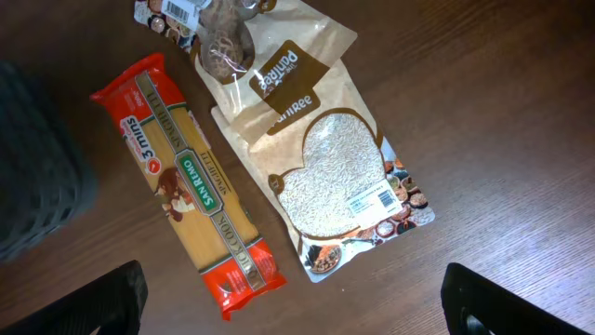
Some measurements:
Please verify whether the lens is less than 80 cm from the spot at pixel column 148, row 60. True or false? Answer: True.
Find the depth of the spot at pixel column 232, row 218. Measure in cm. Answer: Roughly 34.6 cm.
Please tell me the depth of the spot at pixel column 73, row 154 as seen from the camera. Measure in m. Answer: Roughly 0.372 m.
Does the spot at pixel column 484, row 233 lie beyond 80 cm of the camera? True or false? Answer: False.
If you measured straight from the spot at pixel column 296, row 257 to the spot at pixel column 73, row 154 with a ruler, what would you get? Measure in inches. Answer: Roughly 11.9 in.
